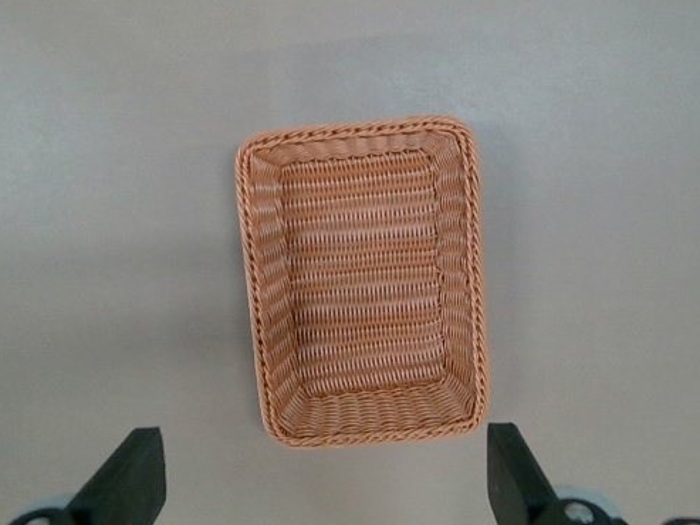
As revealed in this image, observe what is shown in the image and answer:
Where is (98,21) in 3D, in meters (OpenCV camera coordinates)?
(-0.271, -0.260, 0.582)

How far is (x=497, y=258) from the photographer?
2.011ft

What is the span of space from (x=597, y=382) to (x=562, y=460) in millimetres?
103

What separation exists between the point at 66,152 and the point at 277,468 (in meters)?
0.44

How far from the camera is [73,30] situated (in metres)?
0.58

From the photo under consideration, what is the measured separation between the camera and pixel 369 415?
61.9cm

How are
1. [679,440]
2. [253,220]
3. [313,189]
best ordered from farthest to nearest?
[679,440]
[313,189]
[253,220]

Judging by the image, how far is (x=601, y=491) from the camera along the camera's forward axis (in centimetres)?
65.9

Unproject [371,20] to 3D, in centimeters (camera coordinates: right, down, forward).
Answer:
(2.3, -25.8, 57.1)

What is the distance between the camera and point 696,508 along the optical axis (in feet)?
2.16

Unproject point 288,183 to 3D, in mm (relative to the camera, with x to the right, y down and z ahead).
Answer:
(-67, -87, 604)

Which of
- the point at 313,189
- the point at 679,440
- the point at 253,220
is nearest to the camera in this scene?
the point at 253,220

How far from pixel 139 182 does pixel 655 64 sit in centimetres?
57.7

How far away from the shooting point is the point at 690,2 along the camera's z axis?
553 millimetres

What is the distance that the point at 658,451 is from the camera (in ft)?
2.12

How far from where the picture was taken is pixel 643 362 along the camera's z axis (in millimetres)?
628

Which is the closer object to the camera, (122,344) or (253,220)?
(253,220)

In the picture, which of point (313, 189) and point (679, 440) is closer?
point (313, 189)

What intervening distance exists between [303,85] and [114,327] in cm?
35.1

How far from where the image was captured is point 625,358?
628 millimetres

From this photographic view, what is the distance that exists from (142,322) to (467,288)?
1.218 feet

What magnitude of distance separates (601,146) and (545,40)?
0.426ft

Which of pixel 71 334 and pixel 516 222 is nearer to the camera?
pixel 516 222
